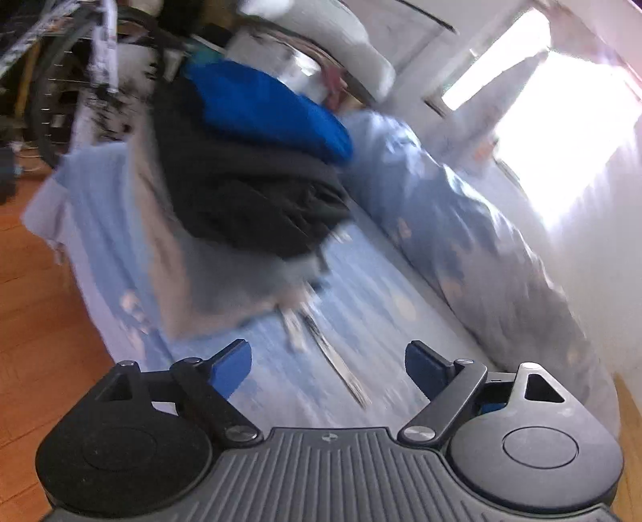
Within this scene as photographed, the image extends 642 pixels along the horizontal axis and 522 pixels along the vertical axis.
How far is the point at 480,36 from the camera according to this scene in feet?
3.56

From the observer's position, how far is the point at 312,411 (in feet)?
1.05

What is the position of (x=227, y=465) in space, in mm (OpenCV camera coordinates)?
(-21, 39, 49)

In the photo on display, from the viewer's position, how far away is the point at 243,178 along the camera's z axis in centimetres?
27.5

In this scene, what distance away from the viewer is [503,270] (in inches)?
30.43

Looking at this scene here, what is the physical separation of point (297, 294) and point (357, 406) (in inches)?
6.75

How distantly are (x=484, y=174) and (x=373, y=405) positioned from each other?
1332 mm

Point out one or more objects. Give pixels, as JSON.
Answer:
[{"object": "orange-brown wooden plank floor", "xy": [36, 321]}]

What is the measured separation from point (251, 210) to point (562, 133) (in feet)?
5.38

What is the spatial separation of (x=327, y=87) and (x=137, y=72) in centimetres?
80.0

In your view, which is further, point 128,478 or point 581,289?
point 581,289

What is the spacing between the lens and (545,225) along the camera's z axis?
120.4cm

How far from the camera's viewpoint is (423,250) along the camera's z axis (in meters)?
0.83

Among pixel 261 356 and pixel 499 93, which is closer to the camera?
pixel 261 356

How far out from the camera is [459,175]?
1.30 meters

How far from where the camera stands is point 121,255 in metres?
0.31

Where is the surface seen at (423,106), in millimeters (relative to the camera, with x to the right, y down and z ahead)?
(495, -876, 1356)

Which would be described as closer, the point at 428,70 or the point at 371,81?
the point at 371,81
